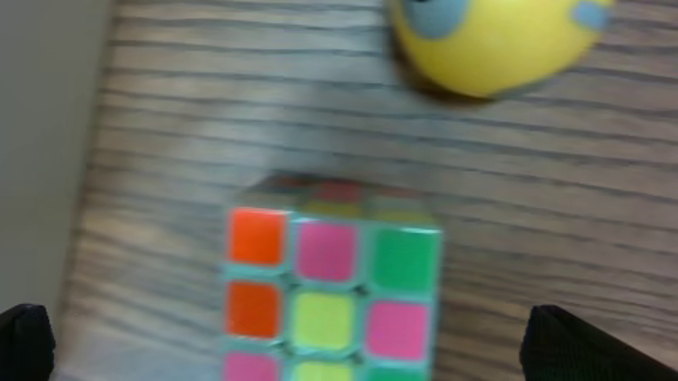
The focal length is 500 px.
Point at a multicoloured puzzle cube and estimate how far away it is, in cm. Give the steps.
Position in the image: (333, 244)
Edge pixels: (225, 290), (436, 309)
Size in the image = sqrt((436 - 225)^2 + (309 - 290)^2) = 212 px
Actual size ≈ 5.5 cm
Depth = focal length * actual size / size in the image = 500 * 5.5 / 212 = 13.0 cm
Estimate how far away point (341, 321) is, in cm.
13.0
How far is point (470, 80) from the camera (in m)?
0.136
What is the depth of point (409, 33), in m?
0.140
